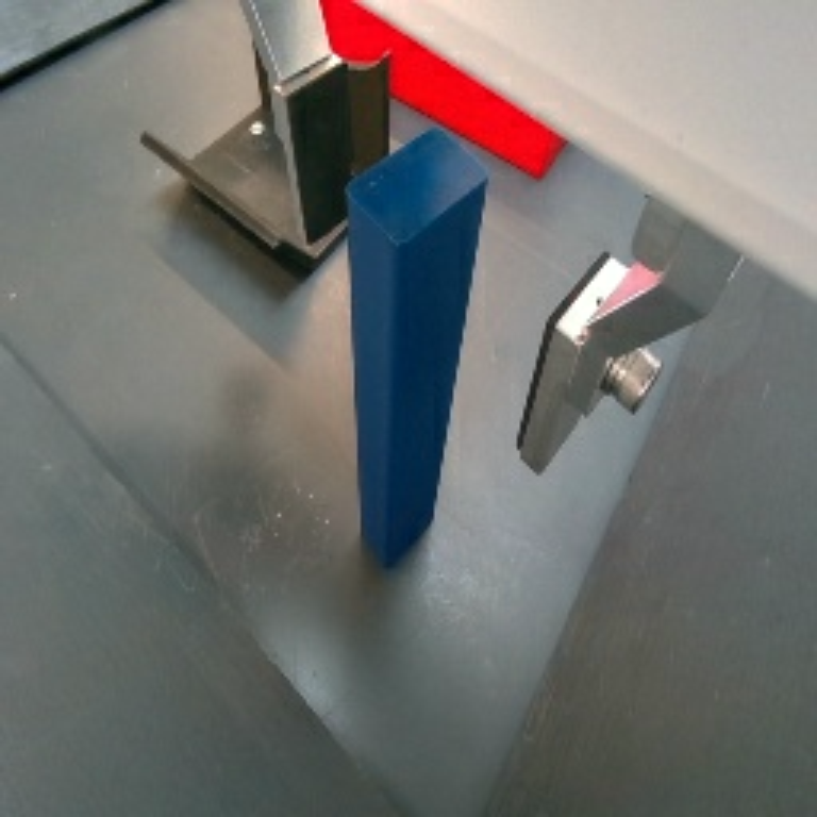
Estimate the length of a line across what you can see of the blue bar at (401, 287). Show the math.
True size ≈ 14.1 cm
Edge pixels: (362, 531), (426, 134)
Apparent size = √((426 - 362)² + (531 - 134)²) = 402 px
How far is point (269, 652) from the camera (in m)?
0.218
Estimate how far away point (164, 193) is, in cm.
34.4
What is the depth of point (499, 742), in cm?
20.6
